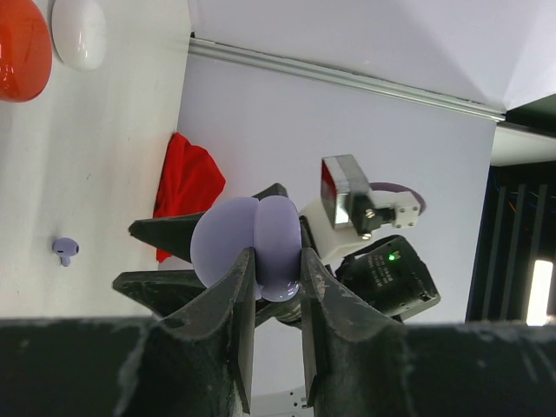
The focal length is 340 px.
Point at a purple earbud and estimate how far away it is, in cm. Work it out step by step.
Location: (66, 248)
Edges: (54, 242), (72, 256)
Apparent size = √((72 − 54)² + (256 − 242)²) = 23 px
Actual size ≈ 1.8 cm
Distance = focal length × actual size ÷ apparent size = 340 × 1.8 ÷ 23 = 26.6 cm
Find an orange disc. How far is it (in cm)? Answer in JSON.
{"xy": [26, 47], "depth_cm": 14.9}
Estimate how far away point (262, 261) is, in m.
0.134
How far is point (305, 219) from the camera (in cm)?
26.6
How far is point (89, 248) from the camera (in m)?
0.323
